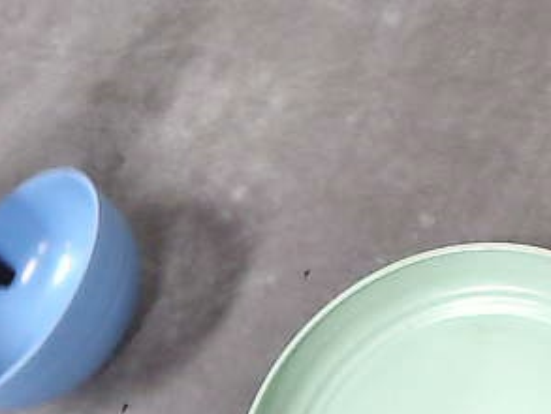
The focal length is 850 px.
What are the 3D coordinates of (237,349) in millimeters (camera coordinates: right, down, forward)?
(-20, 73, 435)

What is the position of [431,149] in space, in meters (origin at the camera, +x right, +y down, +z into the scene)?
(0.081, -0.030, 0.438)

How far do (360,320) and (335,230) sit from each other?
78 millimetres

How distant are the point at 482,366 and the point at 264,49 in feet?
0.91

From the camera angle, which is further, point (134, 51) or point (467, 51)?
point (134, 51)

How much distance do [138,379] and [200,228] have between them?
9.4cm

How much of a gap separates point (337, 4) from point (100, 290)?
9.27 inches

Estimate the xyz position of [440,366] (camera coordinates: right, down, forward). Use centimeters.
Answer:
(7.2, 6.9, 36.1)

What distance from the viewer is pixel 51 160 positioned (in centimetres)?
60.9

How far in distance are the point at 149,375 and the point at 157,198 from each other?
0.12 m

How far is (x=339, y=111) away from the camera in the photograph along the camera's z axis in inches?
19.22

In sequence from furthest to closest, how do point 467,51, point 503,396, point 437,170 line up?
point 467,51 > point 437,170 > point 503,396

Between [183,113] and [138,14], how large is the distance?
12.6cm

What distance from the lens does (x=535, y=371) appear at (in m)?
0.34

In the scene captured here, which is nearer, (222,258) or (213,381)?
(213,381)

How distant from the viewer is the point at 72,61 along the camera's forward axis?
2.180 feet

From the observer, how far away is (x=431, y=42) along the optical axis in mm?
478

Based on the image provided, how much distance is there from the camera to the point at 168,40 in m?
0.61

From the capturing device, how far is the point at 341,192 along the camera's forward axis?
454mm

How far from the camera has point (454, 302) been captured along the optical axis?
0.37 metres

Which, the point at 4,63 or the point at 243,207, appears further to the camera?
the point at 4,63

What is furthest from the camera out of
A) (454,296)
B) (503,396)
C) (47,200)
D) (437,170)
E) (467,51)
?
(47,200)

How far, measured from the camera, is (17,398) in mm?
423
